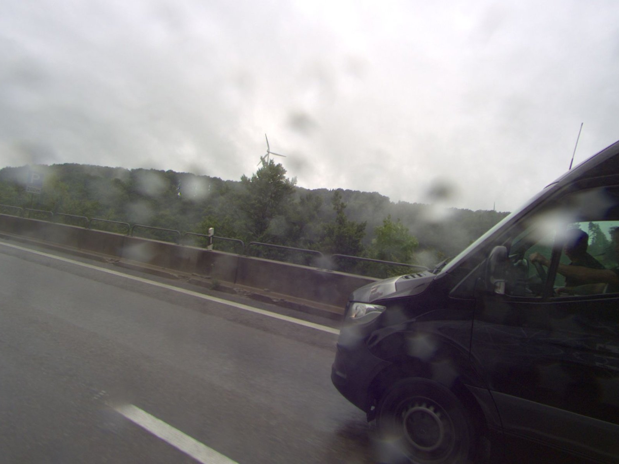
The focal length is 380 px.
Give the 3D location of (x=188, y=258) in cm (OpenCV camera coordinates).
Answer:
(-345, 74, 1090)

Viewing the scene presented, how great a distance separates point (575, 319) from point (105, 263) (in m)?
12.2

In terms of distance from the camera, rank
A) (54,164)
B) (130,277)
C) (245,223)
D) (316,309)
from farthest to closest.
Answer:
1. (245,223)
2. (54,164)
3. (130,277)
4. (316,309)

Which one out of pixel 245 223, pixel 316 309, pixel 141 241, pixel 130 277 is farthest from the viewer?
pixel 245 223

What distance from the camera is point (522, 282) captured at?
93.0 inches

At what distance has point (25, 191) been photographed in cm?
1631

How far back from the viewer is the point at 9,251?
15.7 m

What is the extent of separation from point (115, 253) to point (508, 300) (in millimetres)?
12804

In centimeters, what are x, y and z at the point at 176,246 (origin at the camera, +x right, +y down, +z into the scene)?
(-390, 42, 1123)

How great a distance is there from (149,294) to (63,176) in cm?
1268

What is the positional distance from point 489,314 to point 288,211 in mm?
16852

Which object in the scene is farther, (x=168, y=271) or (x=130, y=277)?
(x=168, y=271)

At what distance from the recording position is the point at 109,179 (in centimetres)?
1816

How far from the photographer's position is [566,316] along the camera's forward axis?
216 centimetres

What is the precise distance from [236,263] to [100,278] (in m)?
3.16

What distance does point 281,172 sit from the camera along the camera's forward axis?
21.5 metres

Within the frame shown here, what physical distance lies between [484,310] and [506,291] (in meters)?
0.18

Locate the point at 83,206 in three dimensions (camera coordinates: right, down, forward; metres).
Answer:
(-15.72, -1.69, 26.83)

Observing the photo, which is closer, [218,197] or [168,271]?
[168,271]

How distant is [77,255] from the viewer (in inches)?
493

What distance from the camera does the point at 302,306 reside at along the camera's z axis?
26.3 feet

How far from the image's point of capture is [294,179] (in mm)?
21086

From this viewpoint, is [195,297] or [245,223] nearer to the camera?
[195,297]
